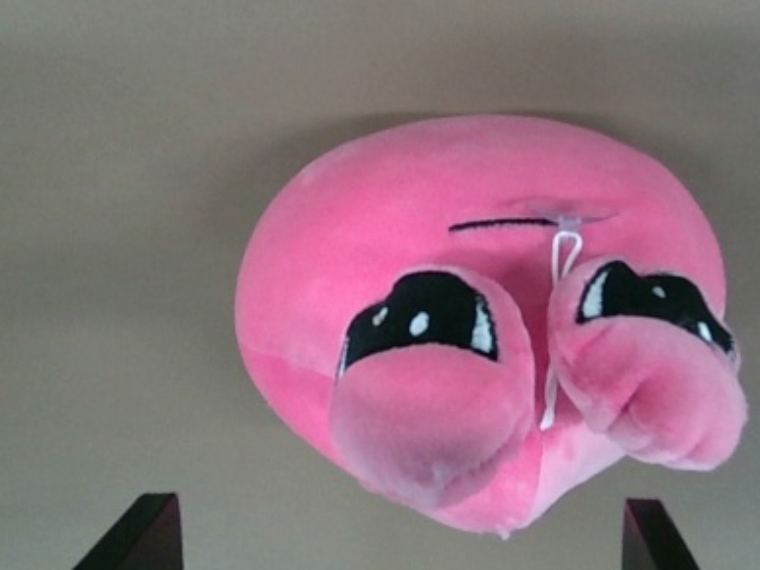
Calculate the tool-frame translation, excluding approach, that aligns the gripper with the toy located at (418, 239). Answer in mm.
It's 1 millimeter to the left and 53 millimeters up.

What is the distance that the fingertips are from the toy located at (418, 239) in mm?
About 87 millimeters from the toy.

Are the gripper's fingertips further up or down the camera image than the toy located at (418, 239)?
In the camera image, the gripper's fingertips appear further down.

